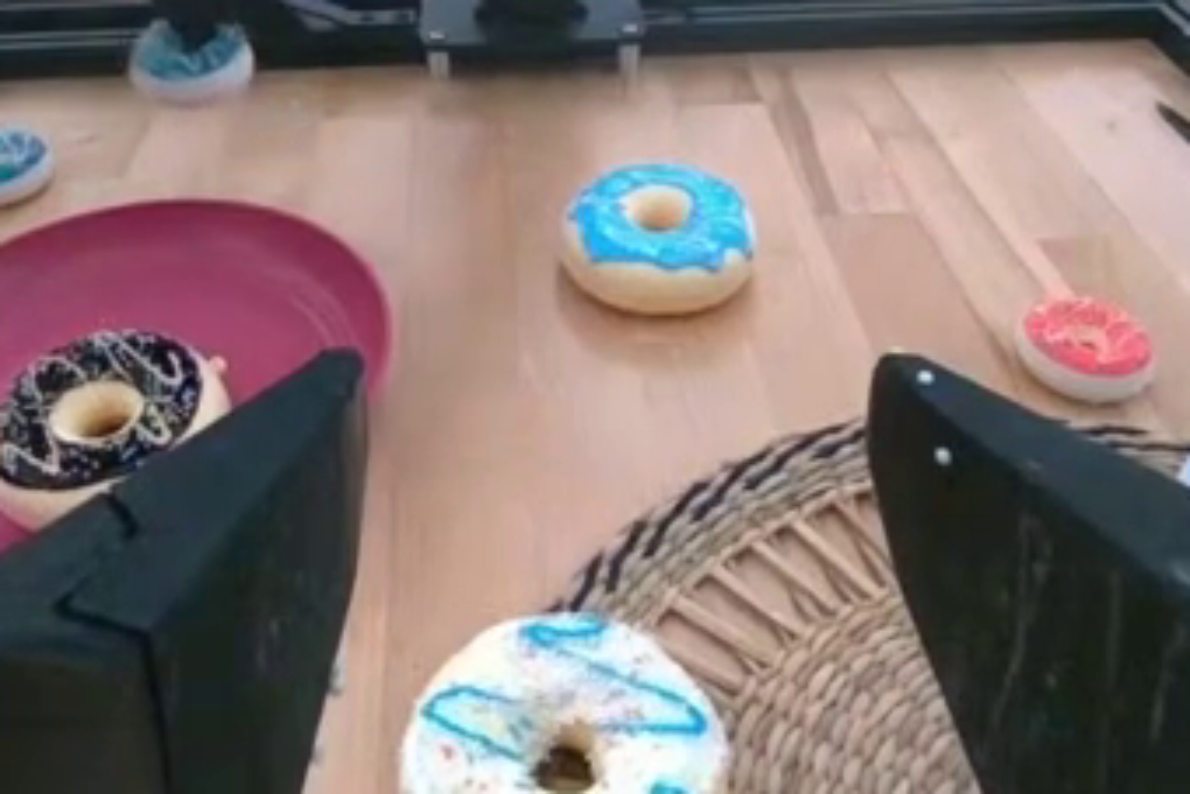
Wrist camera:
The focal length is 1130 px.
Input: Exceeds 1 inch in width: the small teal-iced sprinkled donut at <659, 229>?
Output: yes
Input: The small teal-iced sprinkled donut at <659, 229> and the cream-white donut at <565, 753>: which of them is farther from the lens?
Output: the small teal-iced sprinkled donut
